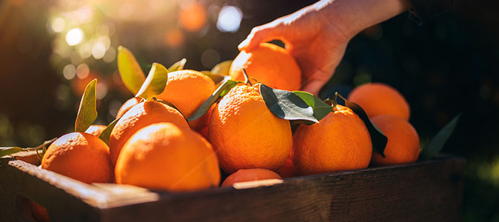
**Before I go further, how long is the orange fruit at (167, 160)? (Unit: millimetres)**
That's around 77 mm.

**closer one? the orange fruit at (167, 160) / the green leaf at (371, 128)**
The orange fruit sits closer.

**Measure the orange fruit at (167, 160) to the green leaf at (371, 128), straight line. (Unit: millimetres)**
Around 242 mm, point to point.

